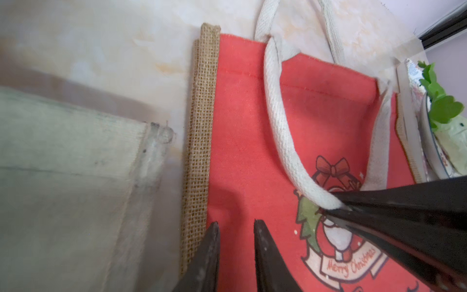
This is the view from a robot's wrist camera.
Query: does the gripper need to shift right to line up with the canvas bag @ 333,99
Result: yes
Query: For the gripper to line up with the canvas bag @ 333,99, what vertical move in the gripper's own frame is needed?
Result: Target offset 4.8cm up.
Query: If I'm looking through this camera, how far away is the canvas bag @ 333,99?
Result: That's 16.2cm.
